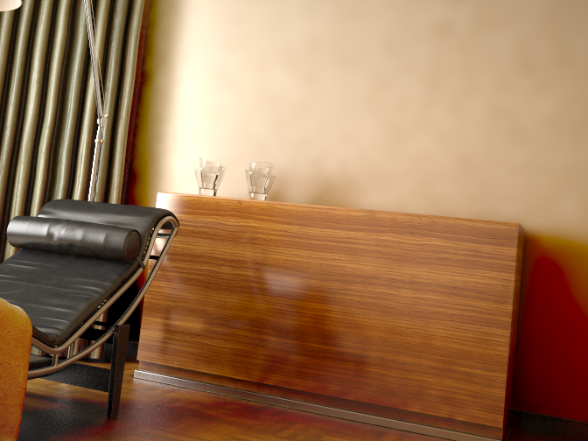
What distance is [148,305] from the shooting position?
3700 millimetres

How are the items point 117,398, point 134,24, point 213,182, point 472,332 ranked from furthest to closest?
1. point 134,24
2. point 213,182
3. point 472,332
4. point 117,398

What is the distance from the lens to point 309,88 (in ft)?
13.1

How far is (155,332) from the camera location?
3.68m

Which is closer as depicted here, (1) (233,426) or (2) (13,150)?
(1) (233,426)

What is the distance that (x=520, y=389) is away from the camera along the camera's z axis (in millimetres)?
3549

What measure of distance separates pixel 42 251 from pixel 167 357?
86 cm

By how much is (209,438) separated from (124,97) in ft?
6.68

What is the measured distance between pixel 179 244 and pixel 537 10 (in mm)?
2015

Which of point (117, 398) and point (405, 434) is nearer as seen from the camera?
point (117, 398)

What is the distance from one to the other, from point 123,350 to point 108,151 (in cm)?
146

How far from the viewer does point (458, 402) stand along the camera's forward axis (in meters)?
3.20

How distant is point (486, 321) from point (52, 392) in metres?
1.79

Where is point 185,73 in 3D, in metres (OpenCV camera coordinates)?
(-0.60, -0.82, 4.23)

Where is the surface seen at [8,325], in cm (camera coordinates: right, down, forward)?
(-84, 31, 226)

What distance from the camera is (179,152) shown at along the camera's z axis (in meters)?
4.20

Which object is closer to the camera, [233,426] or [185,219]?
[233,426]

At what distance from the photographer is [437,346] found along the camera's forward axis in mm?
3245

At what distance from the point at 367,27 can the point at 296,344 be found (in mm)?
1633

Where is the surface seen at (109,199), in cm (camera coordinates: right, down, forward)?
(-97, -11, 404)

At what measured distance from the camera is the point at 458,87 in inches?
147

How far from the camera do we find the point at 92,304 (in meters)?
2.74

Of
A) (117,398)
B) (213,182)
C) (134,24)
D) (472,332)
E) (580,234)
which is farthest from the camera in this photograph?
(134,24)
